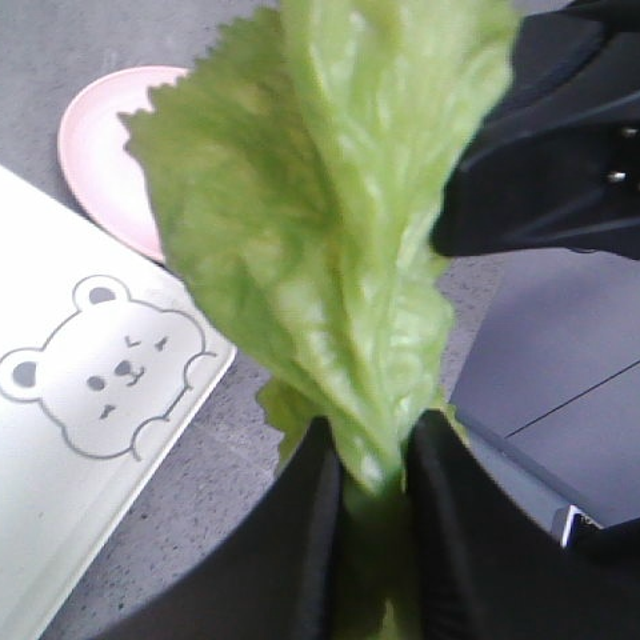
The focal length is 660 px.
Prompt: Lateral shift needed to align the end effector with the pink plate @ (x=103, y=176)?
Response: 7.3 in left

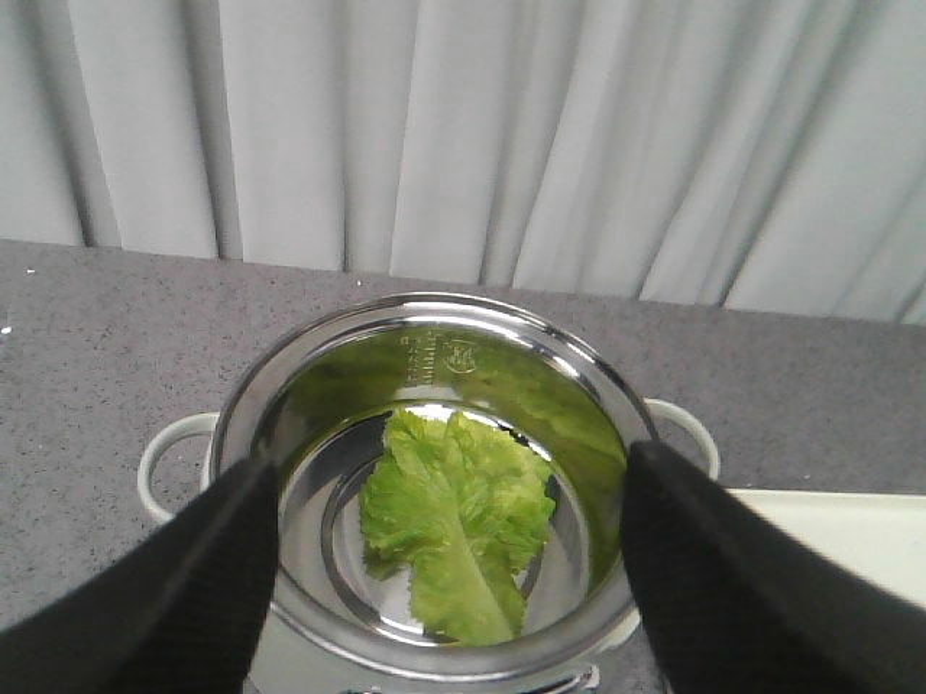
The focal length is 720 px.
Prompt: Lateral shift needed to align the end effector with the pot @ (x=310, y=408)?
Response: 3.1 in left

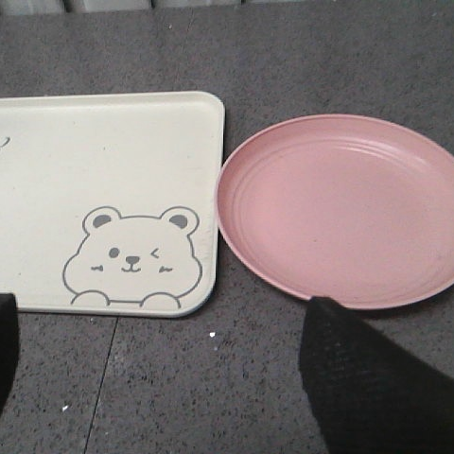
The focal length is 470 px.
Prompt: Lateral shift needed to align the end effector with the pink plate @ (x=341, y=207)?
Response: 6.0 in right

